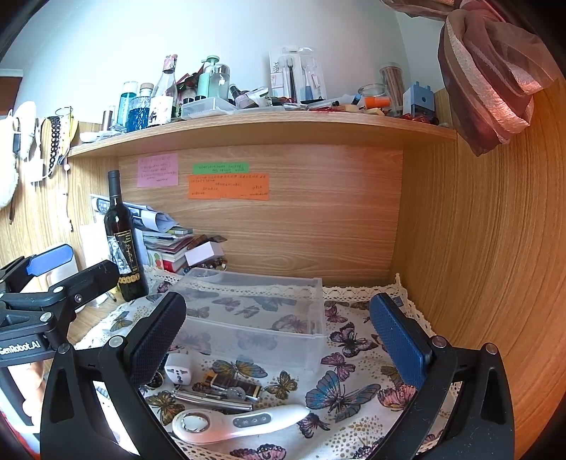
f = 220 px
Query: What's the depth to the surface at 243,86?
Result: 445 mm.
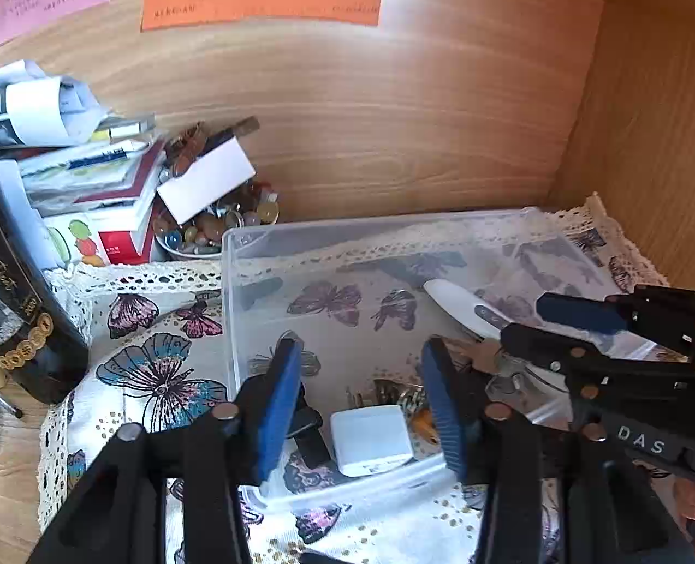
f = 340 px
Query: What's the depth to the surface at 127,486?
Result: 51 mm.
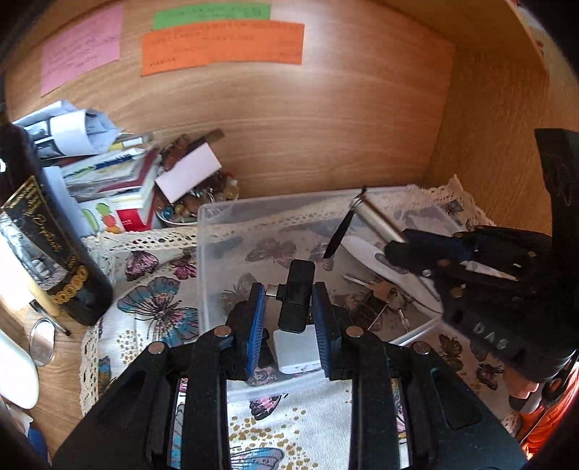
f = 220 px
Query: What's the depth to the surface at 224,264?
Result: 228 mm.
